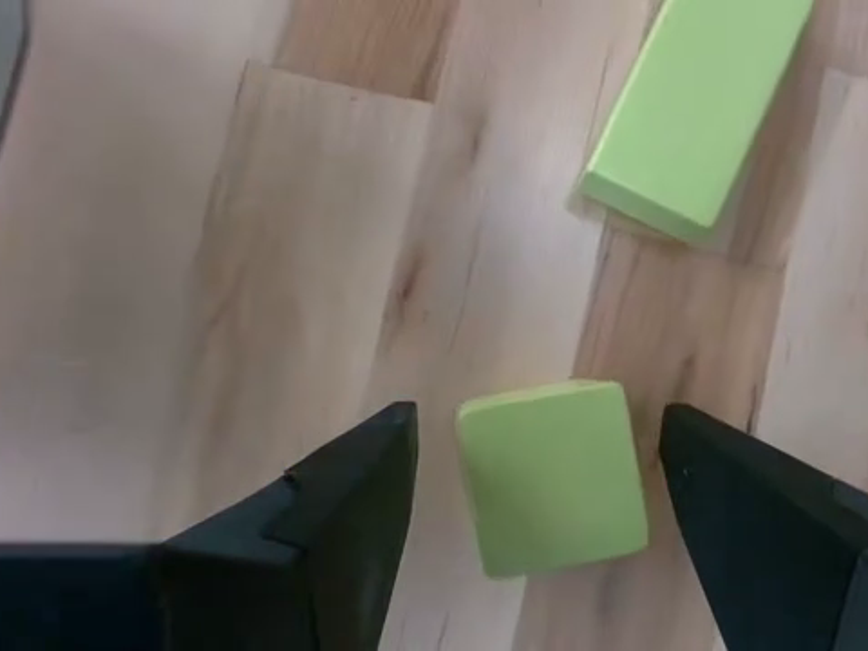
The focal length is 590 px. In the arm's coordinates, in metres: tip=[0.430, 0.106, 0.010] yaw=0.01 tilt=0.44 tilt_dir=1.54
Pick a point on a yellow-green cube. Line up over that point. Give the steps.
Yellow-green cube: at (552, 474)
Going straight down, the gripper lands at: (551, 433)
Offset right in the picture ≈ 0.000 m
Offset up in the picture ≈ -0.007 m
Picture right, in the arm's axes = (cos(yaw), sin(yaw)) = (cos(0.01), sin(0.01)) = (1.000, 0.010)
Picture up, in the arm's axes = (-sin(yaw), cos(yaw)) = (-0.010, 1.000)
Move = offset right * picture right + offset up * picture up = 0.000 * (1.000, 0.010) + (-0.007) * (-0.010, 1.000) = (0.000, -0.007) m
New position = tip + move = (0.430, 0.106) + (0.000, -0.007) = (0.430, 0.099) m
Distance to move = sqrt(0.000^2 + (-0.007)^2) = 0.007 m
Lined up before moving (within 0.02 m)? 0.007 < 0.02, so yes
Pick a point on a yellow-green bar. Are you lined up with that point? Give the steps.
Yellow-green bar: at (695, 109)
Going straight down, the gripper lands at: (551, 433)
Offset right in the picture ≈ 0.033 m
Offset up in the picture ≈ 0.067 m
Picture right, in the arm's axes = (cos(yaw), sin(yaw)) = (cos(0.01), sin(0.01)) = (1.000, 0.010)
Picture up, in the arm's axes = (-sin(yaw), cos(yaw)) = (-0.010, 1.000)
Move = offset right * picture right + offset up * picture up = 0.033 * (1.000, 0.010) + 0.067 * (-0.010, 1.000) = (0.032, 0.067) m
New position = tip + move = (0.430, 0.106) + (0.032, 0.067) = (0.462, 0.173) m
Distance to move = sqrt(0.032^2 + 0.067^2) = 0.074 m
Lined up (within 0.02 m)? 0.074 >= 0.02, so no
